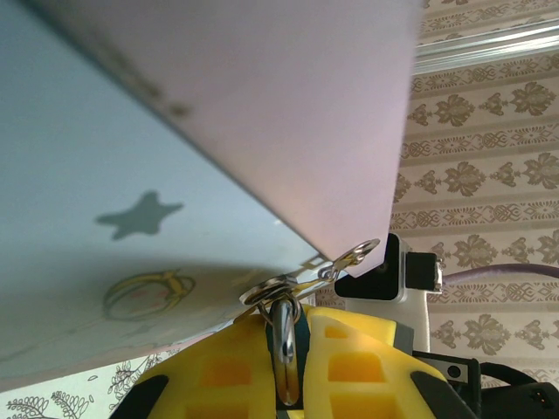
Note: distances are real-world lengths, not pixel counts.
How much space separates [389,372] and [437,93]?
737mm

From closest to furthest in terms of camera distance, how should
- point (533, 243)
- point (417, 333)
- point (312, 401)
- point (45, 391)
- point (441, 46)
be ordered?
point (312, 401)
point (45, 391)
point (417, 333)
point (533, 243)
point (441, 46)

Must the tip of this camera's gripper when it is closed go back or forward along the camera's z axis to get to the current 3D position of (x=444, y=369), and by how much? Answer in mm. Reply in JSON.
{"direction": "forward", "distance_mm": 77}

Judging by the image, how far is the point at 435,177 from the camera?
0.658 meters

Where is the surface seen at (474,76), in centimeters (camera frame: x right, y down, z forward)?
(38.3, -26.6, 67.1)

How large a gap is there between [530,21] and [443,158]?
290 mm

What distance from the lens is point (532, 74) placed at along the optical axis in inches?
25.31

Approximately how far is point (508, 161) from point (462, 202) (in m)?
0.112

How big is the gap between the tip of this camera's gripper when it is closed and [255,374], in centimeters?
3.0

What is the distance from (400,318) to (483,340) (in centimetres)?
50.2

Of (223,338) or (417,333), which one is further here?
(417,333)

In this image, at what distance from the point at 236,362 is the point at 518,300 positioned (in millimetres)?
675

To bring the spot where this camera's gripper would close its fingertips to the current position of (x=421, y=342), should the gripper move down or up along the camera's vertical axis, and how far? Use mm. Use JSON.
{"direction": "down", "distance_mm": 43}

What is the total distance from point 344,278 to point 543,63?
0.705 m

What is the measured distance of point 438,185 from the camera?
0.653 m

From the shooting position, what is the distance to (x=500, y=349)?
0.578 metres

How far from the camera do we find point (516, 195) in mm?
614

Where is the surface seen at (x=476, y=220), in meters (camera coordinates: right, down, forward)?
(0.359, 0.019, 0.625)

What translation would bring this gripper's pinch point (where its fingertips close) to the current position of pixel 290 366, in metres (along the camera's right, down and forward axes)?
(0.000, -0.003, -0.026)

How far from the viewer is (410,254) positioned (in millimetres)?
209

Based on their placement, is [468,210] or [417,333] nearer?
[417,333]

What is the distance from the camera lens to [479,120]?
2.147 ft

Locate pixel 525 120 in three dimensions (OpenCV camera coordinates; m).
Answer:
(0.456, -0.169, 0.632)

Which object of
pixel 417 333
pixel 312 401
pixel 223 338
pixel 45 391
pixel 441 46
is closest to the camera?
pixel 312 401

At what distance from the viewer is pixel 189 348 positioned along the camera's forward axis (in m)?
0.074

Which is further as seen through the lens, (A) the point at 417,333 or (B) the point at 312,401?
(A) the point at 417,333

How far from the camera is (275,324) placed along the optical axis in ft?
0.234
